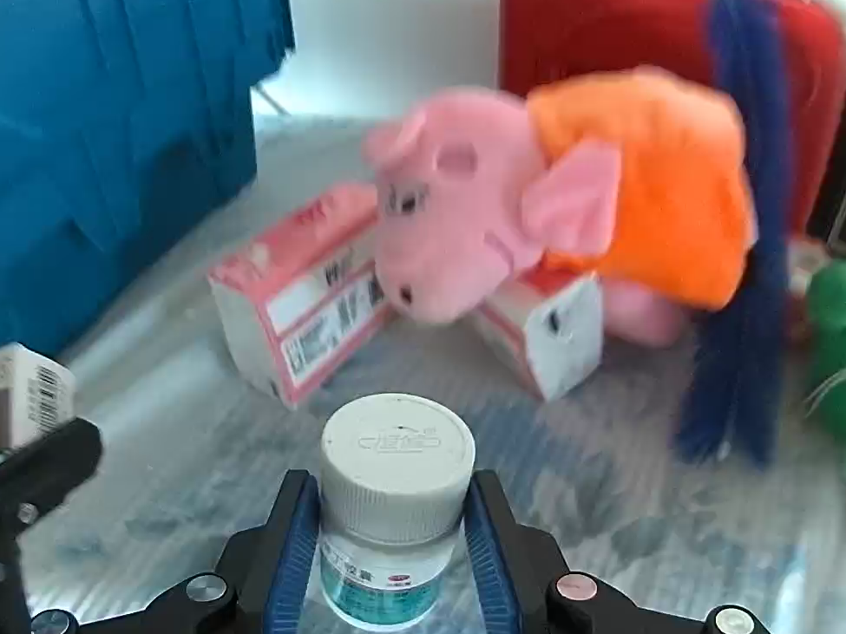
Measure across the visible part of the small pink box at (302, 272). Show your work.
Real span ≈ 9.0 cm
Edges: (271, 227), (355, 349)
Span in pixels = √((355 − 271)² + (349 − 227)²) = 148 px
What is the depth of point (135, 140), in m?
0.31
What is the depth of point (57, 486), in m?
0.11
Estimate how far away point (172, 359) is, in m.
0.34
